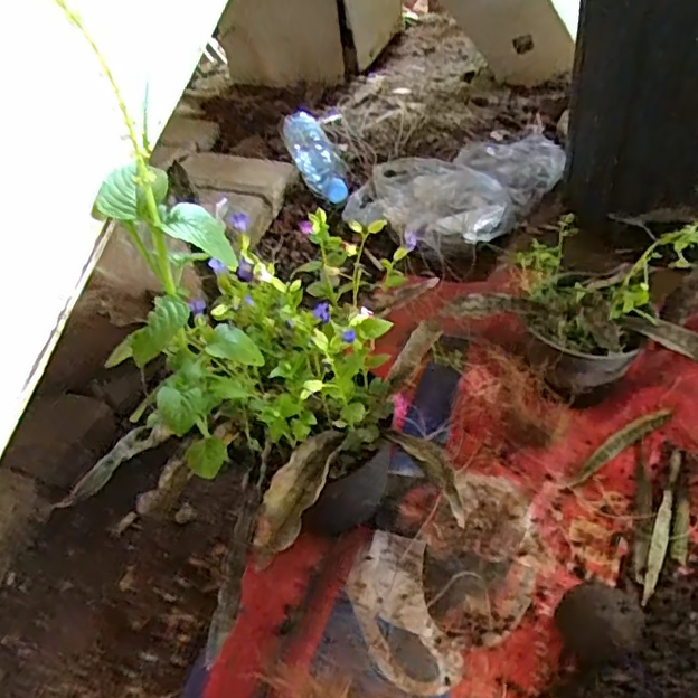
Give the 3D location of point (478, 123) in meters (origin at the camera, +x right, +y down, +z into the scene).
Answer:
(0.246, -0.428, 1.222)

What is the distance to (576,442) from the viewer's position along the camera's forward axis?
2.214 ft

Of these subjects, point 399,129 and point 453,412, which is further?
point 399,129

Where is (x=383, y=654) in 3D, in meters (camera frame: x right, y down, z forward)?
(0.028, 0.255, 0.537)

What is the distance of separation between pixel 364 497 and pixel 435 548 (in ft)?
0.29

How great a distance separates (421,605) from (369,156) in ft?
2.49

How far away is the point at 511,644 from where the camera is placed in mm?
535

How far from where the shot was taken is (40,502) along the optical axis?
0.66m

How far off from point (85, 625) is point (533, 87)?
4.137 ft

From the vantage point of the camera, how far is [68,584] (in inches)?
24.74

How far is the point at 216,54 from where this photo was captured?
4.920 ft

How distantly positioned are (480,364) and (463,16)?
0.82 m

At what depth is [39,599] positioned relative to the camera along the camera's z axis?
2.032 feet

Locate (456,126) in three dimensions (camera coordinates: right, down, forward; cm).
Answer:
(20.1, -41.4, 120.0)

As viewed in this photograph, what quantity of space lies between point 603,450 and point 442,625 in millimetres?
258

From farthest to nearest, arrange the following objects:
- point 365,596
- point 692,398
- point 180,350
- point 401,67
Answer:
point 401,67
point 692,398
point 365,596
point 180,350

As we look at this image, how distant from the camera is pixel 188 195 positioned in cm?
65.9

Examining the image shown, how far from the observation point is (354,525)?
63.1cm

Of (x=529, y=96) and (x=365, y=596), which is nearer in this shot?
(x=365, y=596)

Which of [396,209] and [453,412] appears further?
[396,209]

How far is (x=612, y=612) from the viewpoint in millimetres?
498

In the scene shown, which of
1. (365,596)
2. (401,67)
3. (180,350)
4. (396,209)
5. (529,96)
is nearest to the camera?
(180,350)

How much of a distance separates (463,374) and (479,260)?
240mm
